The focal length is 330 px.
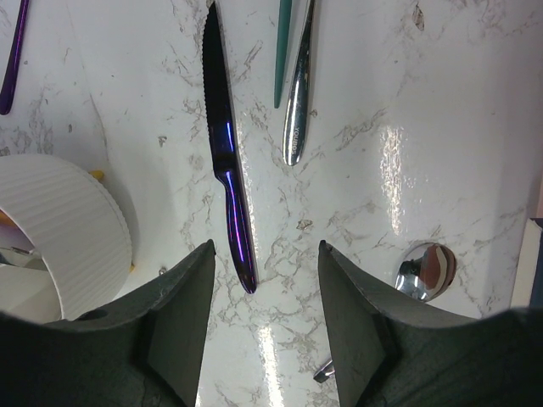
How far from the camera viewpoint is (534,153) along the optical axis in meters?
0.20

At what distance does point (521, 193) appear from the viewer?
0.21 metres

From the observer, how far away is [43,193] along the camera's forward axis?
21.4 cm

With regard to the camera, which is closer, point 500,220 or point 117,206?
point 500,220

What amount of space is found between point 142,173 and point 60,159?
6.2 cm

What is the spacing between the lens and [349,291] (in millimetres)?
92

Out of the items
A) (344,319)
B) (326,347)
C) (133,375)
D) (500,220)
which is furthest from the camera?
(326,347)

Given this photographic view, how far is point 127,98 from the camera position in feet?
0.83

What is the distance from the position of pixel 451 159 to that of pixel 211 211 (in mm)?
177

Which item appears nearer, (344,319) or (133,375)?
(133,375)

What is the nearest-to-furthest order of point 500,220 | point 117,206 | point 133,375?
point 133,375, point 500,220, point 117,206

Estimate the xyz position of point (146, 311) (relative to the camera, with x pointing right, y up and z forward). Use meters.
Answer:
(-0.029, -0.025, 0.076)

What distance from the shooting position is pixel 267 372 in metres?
0.31

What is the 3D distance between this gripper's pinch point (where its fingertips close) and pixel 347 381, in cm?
6.6

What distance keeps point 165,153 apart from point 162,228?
0.217ft

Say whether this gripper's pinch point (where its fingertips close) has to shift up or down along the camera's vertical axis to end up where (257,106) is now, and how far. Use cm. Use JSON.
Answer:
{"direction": "up", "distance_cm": 8.9}

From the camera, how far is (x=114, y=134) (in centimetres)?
26.6

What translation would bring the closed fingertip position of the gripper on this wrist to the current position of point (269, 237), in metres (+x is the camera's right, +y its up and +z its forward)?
(0.002, -0.006, 0.115)

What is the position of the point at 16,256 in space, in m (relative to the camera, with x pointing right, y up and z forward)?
(-0.140, -0.029, 0.181)

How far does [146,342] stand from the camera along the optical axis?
0.07 m

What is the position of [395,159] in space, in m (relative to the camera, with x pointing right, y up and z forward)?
(0.085, 0.030, 0.222)

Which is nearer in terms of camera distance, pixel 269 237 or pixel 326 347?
pixel 269 237

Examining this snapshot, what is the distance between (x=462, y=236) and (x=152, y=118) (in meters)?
0.24

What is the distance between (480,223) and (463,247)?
2.0 centimetres

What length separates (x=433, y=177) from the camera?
0.22 metres

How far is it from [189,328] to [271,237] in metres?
0.16

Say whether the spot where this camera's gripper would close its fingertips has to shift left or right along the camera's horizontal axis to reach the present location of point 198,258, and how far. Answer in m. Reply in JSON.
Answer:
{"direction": "left", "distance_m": 0.024}
